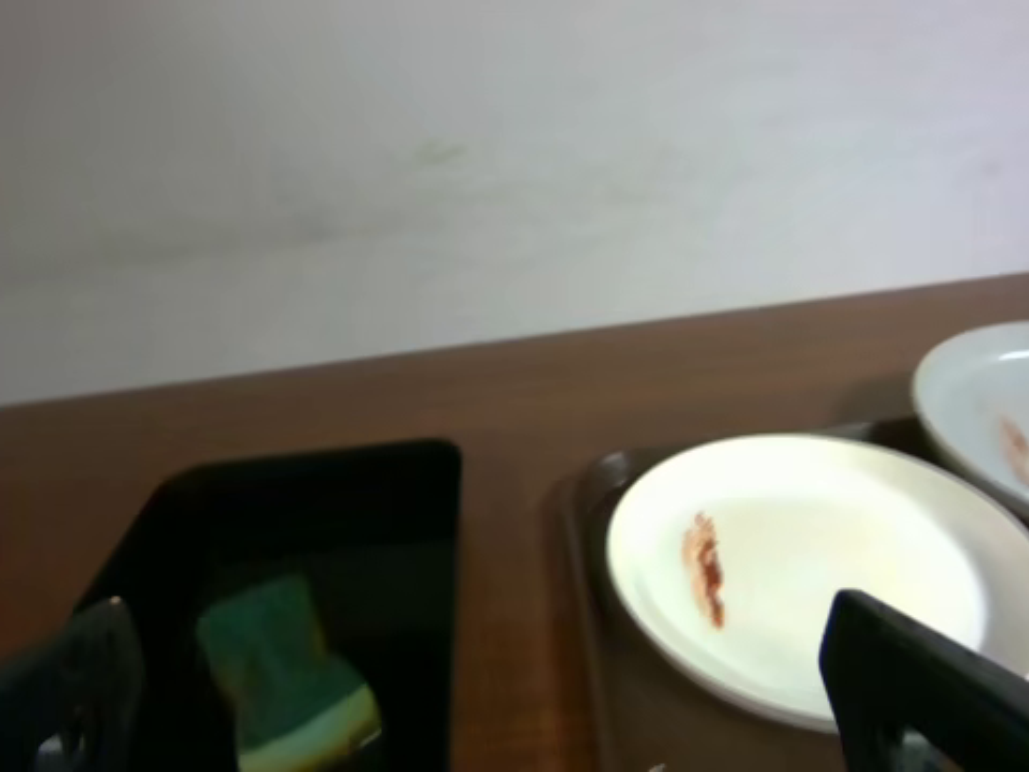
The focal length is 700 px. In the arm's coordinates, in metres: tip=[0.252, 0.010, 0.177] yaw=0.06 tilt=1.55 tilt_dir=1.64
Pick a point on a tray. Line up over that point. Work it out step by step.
Tray: pixel (667, 725)
Spot straight below the gripper: below the picture
Offset right in the picture ~ 0.049 m
Offset up in the picture ~ 0.118 m
Picture right, in the arm's axes = (cos(yaw), sin(yaw)) = (cos(0.06), sin(0.06)) = (0.998, 0.060)
Picture up, in the arm's axes = (-sin(yaw), cos(yaw)) = (-0.060, 0.998)
Move = offset right * picture right + offset up * picture up = 0.049 * (0.998, 0.060) + 0.118 * (-0.060, 0.998) = (0.042, 0.121) m
Goal = tip + move = (0.252, 0.010) + (0.042, 0.121) = (0.294, 0.131) m
Length of the move = sqrt(0.042**2 + 0.121**2) = 0.128 m
Lined up before moving (within 0.02 m)? 0.128 >= 0.02, so no
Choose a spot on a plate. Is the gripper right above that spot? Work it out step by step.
Plate: pixel (834, 515)
Spot straight below the gripper: below the picture
Offset right in the picture ~ 0.163 m
Offset up in the picture ~ 0.230 m
Picture right, in the arm's axes = (cos(yaw), sin(yaw)) = (cos(0.06), sin(0.06)) = (0.998, 0.060)
Picture up, in the arm's axes = (-sin(yaw), cos(yaw)) = (-0.060, 0.998)
Move = offset right * picture right + offset up * picture up = 0.163 * (0.998, 0.060) + 0.230 * (-0.060, 0.998) = (0.149, 0.239) m
Goal = tip + move = (0.252, 0.010) + (0.149, 0.239) = (0.401, 0.249) m
Length of the move = sqrt(0.149**2 + 0.239**2) = 0.282 m
Lined up (within 0.02 m)? 0.282 >= 0.02, so no
